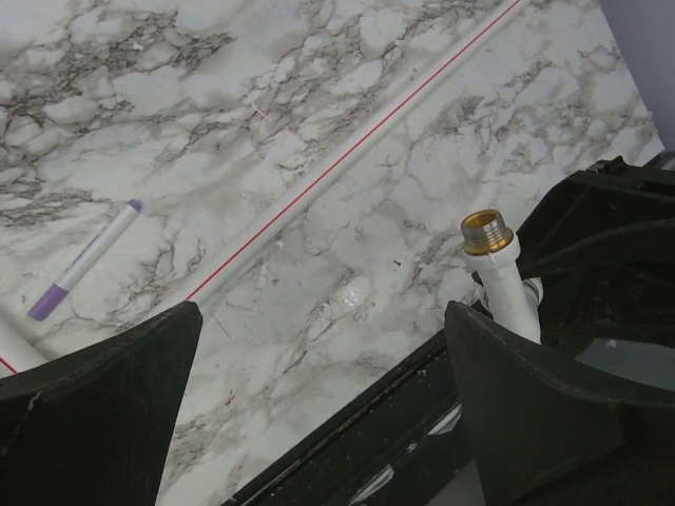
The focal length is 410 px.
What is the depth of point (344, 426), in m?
0.421
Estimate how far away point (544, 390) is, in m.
0.076
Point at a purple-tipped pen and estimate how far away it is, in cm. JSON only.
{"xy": [90, 259], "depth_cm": 34.6}
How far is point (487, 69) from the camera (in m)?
0.529
